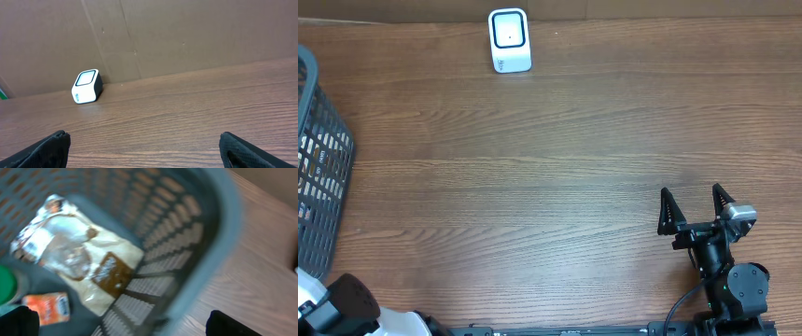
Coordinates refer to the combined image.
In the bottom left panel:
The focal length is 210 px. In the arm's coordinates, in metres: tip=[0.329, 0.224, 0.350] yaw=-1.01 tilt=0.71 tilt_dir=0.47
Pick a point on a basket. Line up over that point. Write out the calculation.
Basket: pixel (215, 205)
Where the gripper would land: (105, 303)
Offset right in the picture: about 0.102 m
Offset up in the picture: about 0.099 m
Picture right, in the arm's axes = (cos(yaw), sin(yaw)) = (cos(-1.01), sin(-1.01)) = (0.532, -0.847)
Picture up, in the arm's axes = (-sin(yaw), cos(yaw)) = (0.847, 0.532)
Move = offset right * picture right + offset up * picture up = 0.102 * (0.532, -0.847) + 0.099 * (0.847, 0.532) = (0.138, -0.034) m
Target = tip + move = (0.329, 0.224) + (0.138, -0.034) = (0.467, 0.190) m
Distance to move = sqrt(0.138^2 + (-0.034)^2) = 0.142 m
Lined up to begin with (within 0.02 m)? 0.142 >= 0.02, so no
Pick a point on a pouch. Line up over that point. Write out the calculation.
Pouch: pixel (77, 254)
Where the gripper would land: (105, 303)
Offset right in the picture: about -0.057 m
Offset up in the picture: about 0.090 m
Picture right, in the arm's axes = (cos(yaw), sin(yaw)) = (cos(-1.01), sin(-1.01)) = (0.532, -0.847)
Picture up, in the arm's axes = (-sin(yaw), cos(yaw)) = (0.847, 0.532)
Move = offset right * picture right + offset up * picture up = -0.057 * (0.532, -0.847) + 0.090 * (0.847, 0.532) = (0.046, 0.096) m
Target = tip + move = (0.329, 0.224) + (0.046, 0.096) = (0.375, 0.320) m
Distance to move = sqrt(0.046^2 + 0.096^2) = 0.106 m
Lined up to begin with (within 0.02 m)? 0.106 >= 0.02, so no
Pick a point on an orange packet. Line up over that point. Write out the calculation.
Orange packet: pixel (46, 307)
Where the gripper would land: (105, 303)
Offset right in the picture: about -0.103 m
Offset up in the picture: about -0.008 m
Picture right, in the arm's axes = (cos(yaw), sin(yaw)) = (cos(-1.01), sin(-1.01)) = (0.532, -0.847)
Picture up, in the arm's axes = (-sin(yaw), cos(yaw)) = (0.847, 0.532)
Move = offset right * picture right + offset up * picture up = -0.103 * (0.532, -0.847) + (-0.008) * (0.847, 0.532) = (-0.062, 0.083) m
Target = tip + move = (0.329, 0.224) + (-0.062, 0.083) = (0.267, 0.307) m
Distance to move = sqrt((-0.062)^2 + 0.083^2) = 0.104 m
Lined up to begin with (within 0.02 m)? 0.104 >= 0.02, so no
